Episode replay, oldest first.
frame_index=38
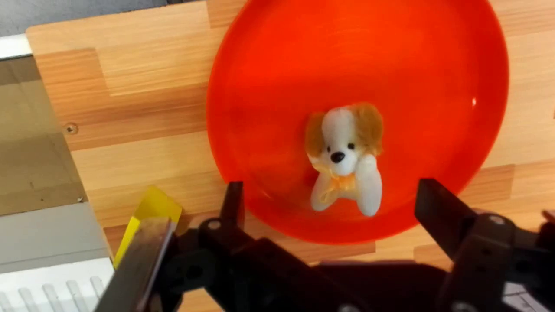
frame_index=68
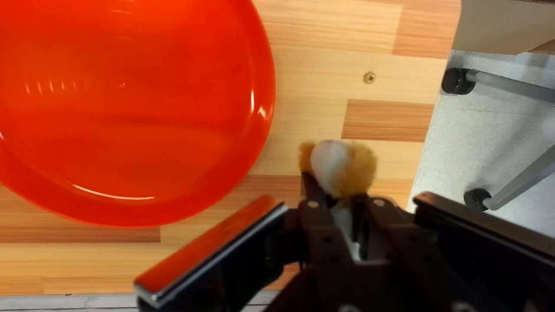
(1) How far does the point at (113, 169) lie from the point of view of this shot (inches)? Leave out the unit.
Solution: 8.4
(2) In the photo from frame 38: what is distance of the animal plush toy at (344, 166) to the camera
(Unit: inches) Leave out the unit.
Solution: 7.7
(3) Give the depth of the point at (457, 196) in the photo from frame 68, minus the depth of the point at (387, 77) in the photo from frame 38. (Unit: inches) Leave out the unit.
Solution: 27.7
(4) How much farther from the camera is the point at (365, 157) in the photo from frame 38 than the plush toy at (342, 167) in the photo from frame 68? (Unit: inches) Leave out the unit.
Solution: 1.7
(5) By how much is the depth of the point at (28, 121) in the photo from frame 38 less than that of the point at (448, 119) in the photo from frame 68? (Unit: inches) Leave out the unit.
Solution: 21.4
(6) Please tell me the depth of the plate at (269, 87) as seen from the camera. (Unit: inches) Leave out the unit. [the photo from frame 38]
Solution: 8.0
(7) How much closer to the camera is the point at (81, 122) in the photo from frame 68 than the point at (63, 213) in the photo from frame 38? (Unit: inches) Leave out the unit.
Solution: 3.7
